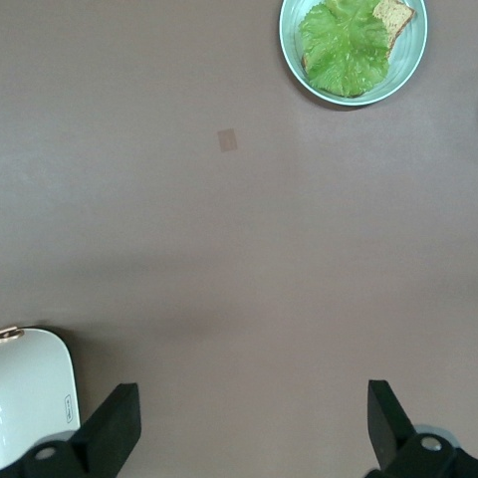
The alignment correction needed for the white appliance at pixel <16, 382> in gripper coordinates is 31.3 cm to the left and 13.5 cm down.
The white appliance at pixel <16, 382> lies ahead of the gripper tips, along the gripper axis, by 29.2 cm.
